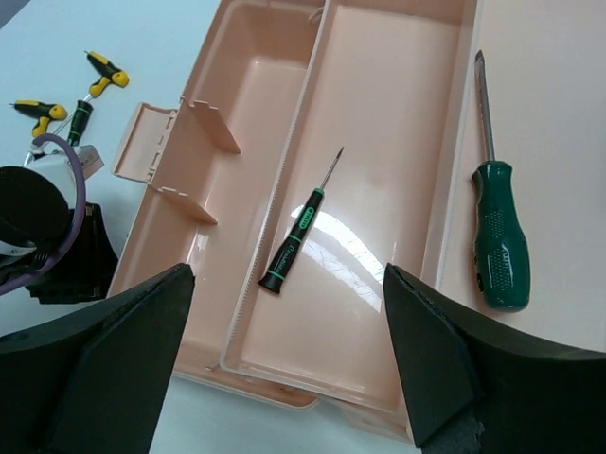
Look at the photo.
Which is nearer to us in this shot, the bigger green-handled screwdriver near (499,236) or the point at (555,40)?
The bigger green-handled screwdriver near (499,236)
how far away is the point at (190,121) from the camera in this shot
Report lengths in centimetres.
About 41 centimetres
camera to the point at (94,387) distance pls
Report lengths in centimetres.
About 8 centimetres
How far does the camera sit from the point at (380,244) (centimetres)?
About 32 centimetres
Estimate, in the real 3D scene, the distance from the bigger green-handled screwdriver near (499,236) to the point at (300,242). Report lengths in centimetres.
About 15 centimetres
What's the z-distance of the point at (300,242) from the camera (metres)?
About 0.32 metres
